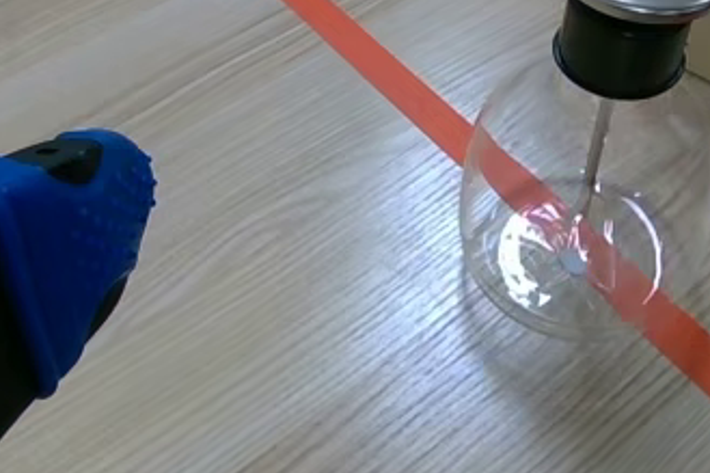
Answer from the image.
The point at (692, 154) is 3.2 inches above the table.
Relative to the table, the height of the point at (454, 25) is 0.0 inches.
